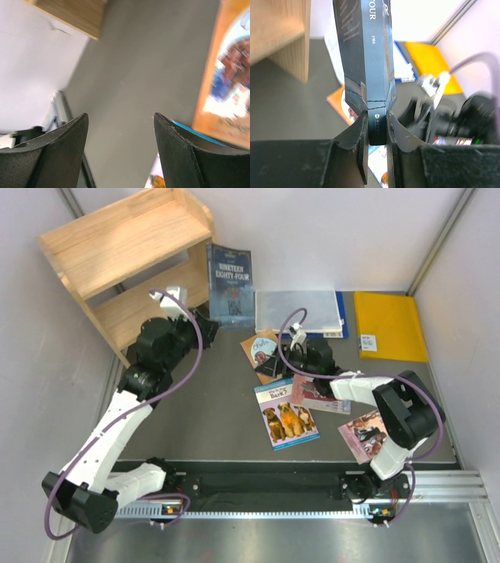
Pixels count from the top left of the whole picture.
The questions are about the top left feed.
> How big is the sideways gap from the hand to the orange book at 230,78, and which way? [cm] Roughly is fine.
right by 14 cm
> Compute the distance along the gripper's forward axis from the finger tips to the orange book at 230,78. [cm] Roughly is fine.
6 cm
